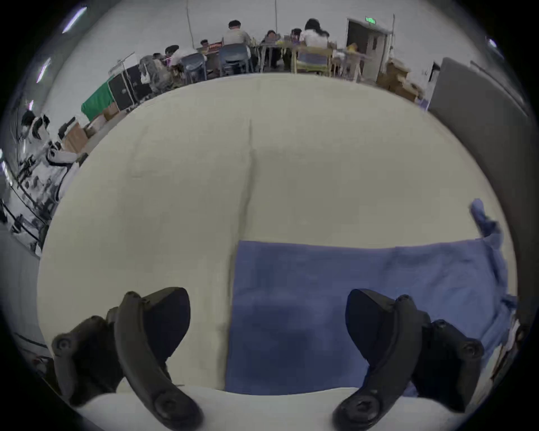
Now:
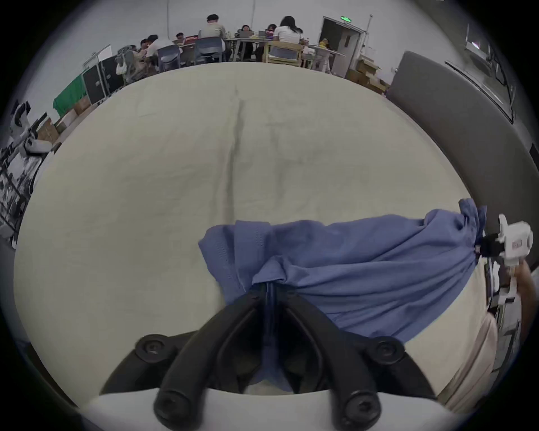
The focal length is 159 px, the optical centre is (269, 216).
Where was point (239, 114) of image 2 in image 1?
[245, 200]
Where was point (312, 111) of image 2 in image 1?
[354, 174]
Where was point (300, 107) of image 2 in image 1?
[336, 168]
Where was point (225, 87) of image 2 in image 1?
[236, 127]
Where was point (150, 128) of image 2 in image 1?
[145, 212]
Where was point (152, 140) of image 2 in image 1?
[145, 240]
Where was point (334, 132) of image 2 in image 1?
[383, 225]
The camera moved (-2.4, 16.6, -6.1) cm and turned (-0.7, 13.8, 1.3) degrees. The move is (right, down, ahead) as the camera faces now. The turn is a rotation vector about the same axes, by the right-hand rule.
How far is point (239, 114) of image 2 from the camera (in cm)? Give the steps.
In image 1: (245, 200)
Lens distortion: too large to triangulate
Depth by eye ≈ 25.2 cm
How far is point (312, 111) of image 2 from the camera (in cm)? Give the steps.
In image 1: (354, 174)
Lens distortion: too large to triangulate
Depth by eye ≈ 29.8 cm
